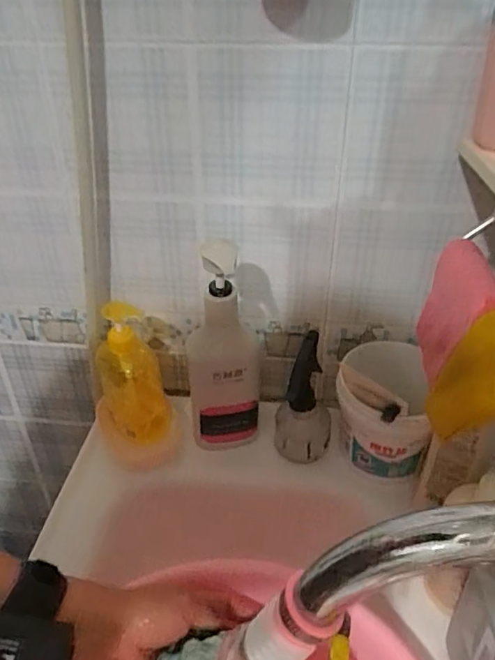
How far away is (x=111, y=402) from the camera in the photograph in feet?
2.09

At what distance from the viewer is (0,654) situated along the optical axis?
0.31 meters

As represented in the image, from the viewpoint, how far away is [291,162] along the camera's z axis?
1.761ft

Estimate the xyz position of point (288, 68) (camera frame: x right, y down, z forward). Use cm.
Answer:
(3.8, -24.4, 48.0)

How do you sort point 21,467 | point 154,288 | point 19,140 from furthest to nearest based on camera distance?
point 21,467 > point 154,288 > point 19,140

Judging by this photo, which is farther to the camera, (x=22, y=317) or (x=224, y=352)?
(x=22, y=317)

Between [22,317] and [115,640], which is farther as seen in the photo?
[22,317]

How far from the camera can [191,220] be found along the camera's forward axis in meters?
0.58

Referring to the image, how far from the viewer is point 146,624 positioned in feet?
1.27

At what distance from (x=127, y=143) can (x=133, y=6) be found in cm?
12.4

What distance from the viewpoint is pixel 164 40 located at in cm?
49.0

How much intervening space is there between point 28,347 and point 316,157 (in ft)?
1.54

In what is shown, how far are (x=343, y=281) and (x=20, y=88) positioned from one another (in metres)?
0.40

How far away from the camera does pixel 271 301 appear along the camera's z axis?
629 millimetres

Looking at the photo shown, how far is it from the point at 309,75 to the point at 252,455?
0.44 meters

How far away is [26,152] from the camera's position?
0.56 metres

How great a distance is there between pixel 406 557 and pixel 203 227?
0.45 m

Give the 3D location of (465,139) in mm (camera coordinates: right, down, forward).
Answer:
(199, -174, 470)

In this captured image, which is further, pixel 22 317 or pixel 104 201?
pixel 22 317

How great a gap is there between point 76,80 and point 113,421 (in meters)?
0.39

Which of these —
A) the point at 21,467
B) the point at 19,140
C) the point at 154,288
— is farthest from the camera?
the point at 21,467

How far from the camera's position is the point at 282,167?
0.54 m

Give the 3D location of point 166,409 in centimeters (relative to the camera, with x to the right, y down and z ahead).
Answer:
(-10.7, 10.4, 67.5)
